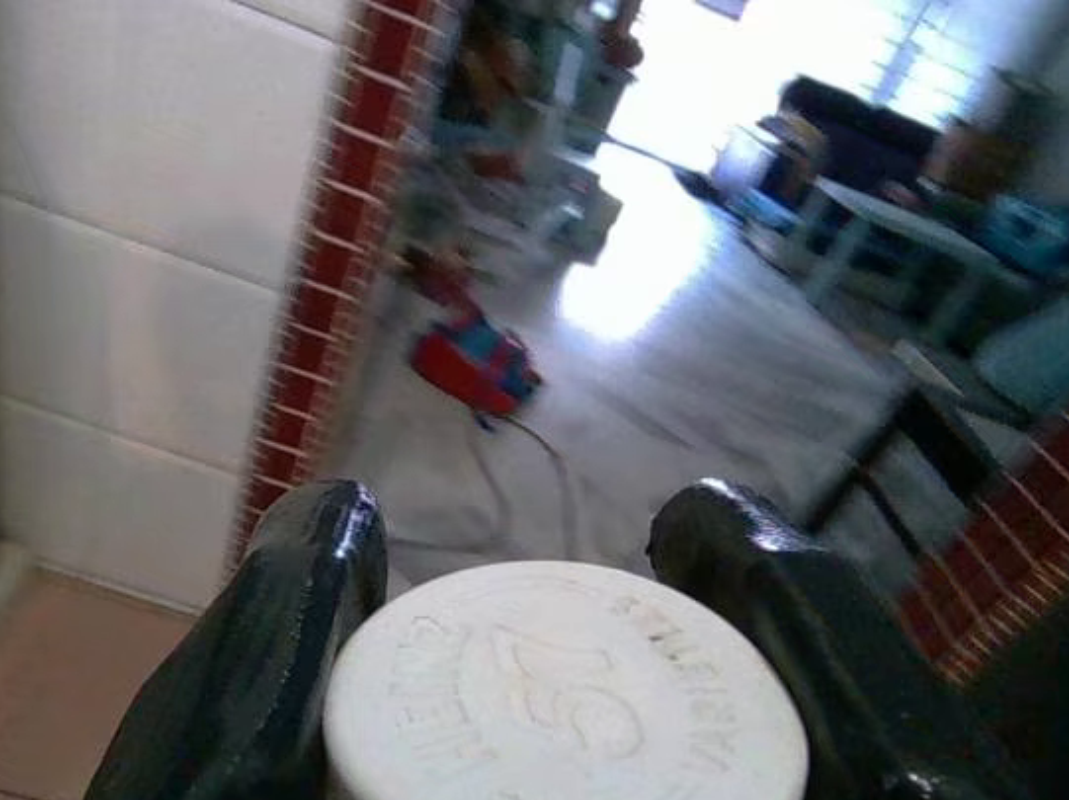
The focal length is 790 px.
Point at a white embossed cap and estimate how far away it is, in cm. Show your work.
Position in the image: (566, 751)
Opposite edges: (328, 755), (807, 755)
Size in the image = 807 - 328 = 479 px
Real size ≈ 3.7 cm
Distance = focal length · real size / size in the image = 790 · 3.7 / 479 = 6.1 cm
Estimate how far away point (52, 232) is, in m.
0.747
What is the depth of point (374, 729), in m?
0.061
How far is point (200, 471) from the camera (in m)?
0.875
